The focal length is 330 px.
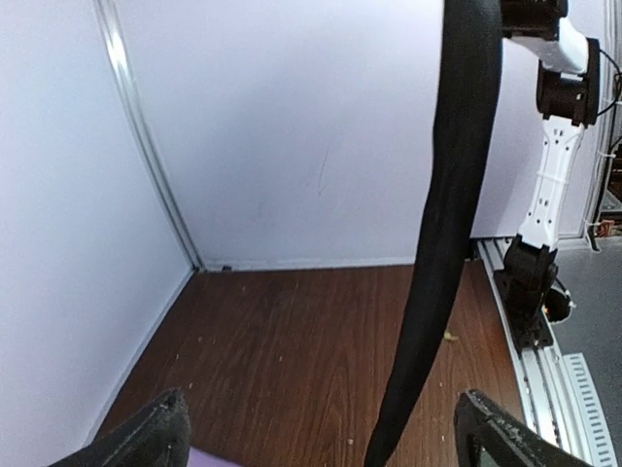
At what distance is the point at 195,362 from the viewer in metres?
0.561

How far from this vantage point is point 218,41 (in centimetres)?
54.3

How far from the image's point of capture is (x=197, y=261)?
861 millimetres

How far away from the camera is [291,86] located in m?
0.579

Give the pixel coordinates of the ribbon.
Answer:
(443,243)

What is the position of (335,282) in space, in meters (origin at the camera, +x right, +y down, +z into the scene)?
(0.035, 0.081, 0.678)

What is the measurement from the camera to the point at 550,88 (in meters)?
0.343

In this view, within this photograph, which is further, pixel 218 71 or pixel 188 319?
pixel 188 319

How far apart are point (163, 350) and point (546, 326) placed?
2.374ft

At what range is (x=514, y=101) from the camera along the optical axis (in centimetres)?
51.6

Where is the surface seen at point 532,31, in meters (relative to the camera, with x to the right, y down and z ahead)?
(0.175, -0.174, 0.191)

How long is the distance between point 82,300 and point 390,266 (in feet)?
2.072

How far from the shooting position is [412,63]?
1.699 feet

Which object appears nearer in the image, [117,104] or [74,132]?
[74,132]

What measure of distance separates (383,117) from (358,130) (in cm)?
5.7

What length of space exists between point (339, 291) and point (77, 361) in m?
0.538

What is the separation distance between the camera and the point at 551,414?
0.340 m
